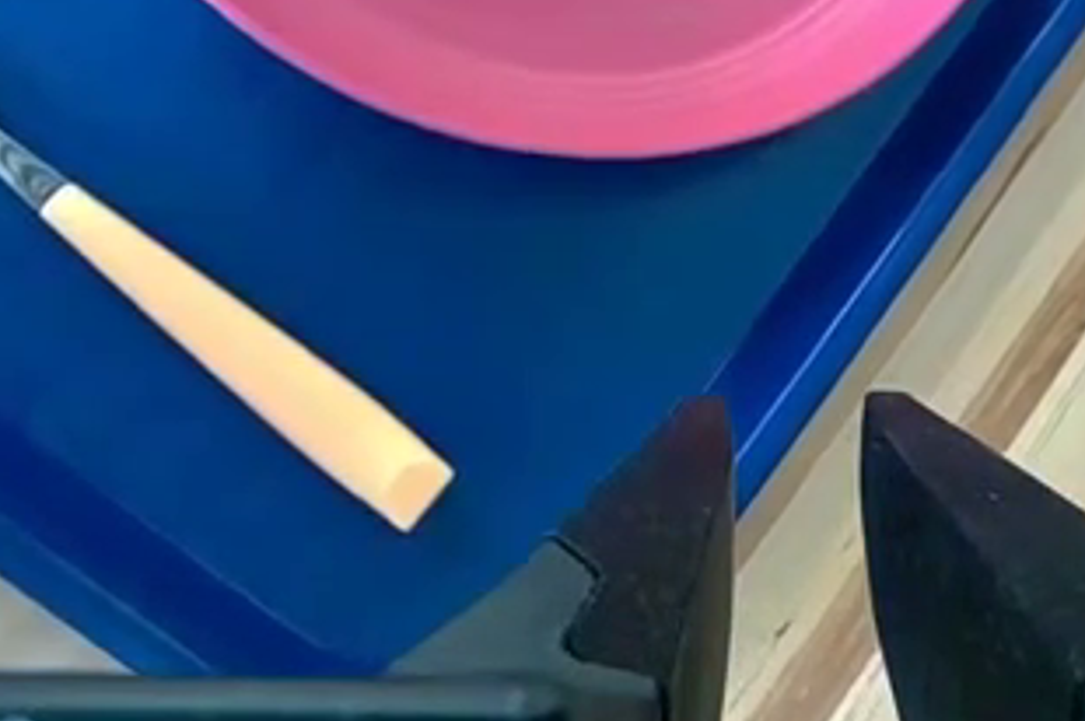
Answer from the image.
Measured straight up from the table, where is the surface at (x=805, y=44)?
2.8 cm
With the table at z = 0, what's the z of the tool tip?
18.8 cm
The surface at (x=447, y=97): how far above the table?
3.4 cm
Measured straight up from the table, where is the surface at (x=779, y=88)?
3.3 cm
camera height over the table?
29.3 cm
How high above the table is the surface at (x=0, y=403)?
0.0 cm
